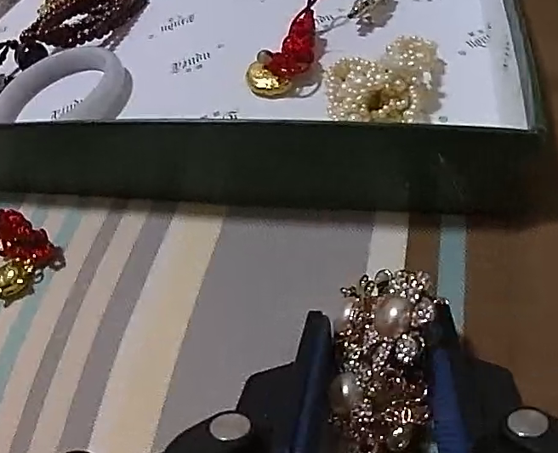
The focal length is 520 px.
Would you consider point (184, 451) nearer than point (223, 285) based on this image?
Yes

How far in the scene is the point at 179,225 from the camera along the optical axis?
0.542 feet

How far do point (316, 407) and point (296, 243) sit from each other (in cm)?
7.0

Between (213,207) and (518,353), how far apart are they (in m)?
0.101

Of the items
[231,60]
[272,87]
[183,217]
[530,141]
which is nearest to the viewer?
[530,141]

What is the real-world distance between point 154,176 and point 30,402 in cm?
7.9

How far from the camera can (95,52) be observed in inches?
9.02

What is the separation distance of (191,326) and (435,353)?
69 millimetres

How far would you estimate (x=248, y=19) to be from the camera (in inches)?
9.41

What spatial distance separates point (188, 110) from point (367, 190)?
8.9 centimetres

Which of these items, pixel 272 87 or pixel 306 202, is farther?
pixel 272 87

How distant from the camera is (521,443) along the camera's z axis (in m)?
0.069

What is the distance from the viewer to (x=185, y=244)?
0.525 feet

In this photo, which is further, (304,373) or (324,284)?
(324,284)

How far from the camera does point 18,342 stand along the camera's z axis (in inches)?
5.79

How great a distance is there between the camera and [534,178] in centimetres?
15.0

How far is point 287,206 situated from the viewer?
0.527 feet

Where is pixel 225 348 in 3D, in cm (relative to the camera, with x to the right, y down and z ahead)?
(-1.5, 3.2, 13.6)

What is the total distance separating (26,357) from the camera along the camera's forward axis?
0.470ft

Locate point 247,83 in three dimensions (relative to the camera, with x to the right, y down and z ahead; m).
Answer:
(-0.014, -0.057, 0.205)

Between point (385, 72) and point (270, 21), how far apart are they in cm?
8.7

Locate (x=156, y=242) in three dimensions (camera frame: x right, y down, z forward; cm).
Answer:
(-3.9, 0.5, 16.3)

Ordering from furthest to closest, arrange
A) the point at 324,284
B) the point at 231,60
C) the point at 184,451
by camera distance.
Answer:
1. the point at 231,60
2. the point at 324,284
3. the point at 184,451
